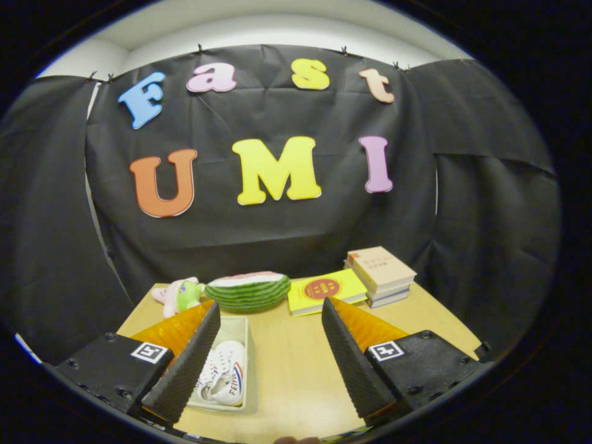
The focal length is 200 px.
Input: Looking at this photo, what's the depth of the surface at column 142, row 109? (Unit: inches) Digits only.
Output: 21.2
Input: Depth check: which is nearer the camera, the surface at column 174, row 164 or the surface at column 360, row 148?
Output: surface at column 174, row 164
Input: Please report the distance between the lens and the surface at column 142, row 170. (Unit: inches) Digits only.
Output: 24.9
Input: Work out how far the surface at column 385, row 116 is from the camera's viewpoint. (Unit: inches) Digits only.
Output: 29.4
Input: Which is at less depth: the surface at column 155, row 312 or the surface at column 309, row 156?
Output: surface at column 155, row 312
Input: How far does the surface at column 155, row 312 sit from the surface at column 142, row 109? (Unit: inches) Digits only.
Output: 39.2
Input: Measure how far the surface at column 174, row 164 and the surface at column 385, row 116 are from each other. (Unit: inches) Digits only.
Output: 38.6
